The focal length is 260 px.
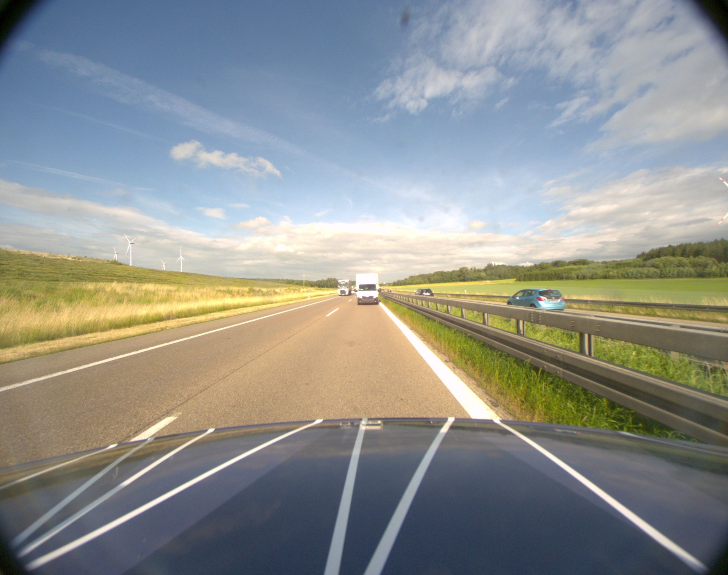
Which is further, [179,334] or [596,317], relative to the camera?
[596,317]

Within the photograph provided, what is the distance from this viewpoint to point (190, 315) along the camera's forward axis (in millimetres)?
17722

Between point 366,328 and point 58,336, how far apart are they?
12445 millimetres

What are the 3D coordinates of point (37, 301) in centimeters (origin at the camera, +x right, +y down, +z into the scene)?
(-2331, 76, 1818)

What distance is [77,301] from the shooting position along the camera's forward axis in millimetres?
20933

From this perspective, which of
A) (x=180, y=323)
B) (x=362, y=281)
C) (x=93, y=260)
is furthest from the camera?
(x=93, y=260)

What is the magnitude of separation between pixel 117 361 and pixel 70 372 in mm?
885

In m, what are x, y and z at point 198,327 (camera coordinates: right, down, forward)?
(-8.46, 1.89, 13.01)

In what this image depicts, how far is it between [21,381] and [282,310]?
16.4 meters

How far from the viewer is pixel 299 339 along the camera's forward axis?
28.6ft

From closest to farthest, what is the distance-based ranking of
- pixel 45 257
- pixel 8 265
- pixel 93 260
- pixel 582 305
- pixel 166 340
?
pixel 166 340, pixel 582 305, pixel 8 265, pixel 45 257, pixel 93 260

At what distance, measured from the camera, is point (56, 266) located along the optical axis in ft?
144

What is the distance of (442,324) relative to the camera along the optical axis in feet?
25.2

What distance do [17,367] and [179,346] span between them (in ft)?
11.2

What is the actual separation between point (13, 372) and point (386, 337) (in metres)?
9.56

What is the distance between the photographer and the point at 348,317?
1507 centimetres

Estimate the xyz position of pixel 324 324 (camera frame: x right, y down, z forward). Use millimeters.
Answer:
(-1962, 1625, 12315)

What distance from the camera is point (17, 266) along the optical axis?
119 ft

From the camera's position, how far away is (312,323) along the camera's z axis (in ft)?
40.8

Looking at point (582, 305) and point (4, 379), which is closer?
point (4, 379)

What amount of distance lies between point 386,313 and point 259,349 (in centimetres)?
1007

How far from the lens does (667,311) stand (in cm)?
1393

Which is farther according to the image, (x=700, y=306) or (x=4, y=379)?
(x=700, y=306)
